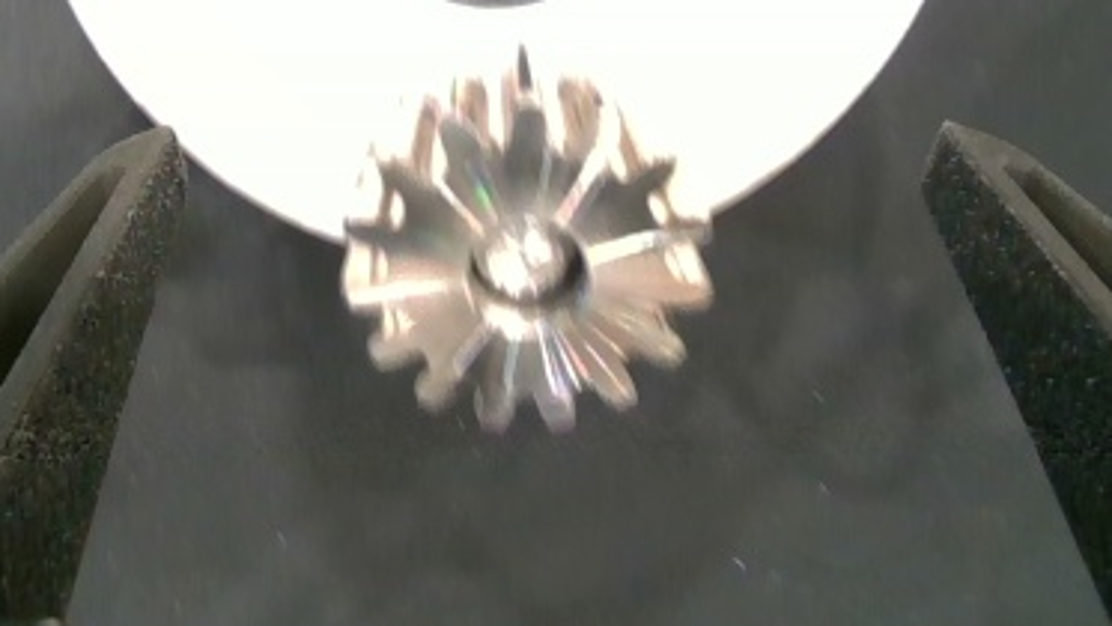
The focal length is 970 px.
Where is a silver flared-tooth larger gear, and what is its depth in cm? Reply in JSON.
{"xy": [523, 254], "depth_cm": 11.5}
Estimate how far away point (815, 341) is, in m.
0.186
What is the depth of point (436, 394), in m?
0.120
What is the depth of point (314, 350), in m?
0.188
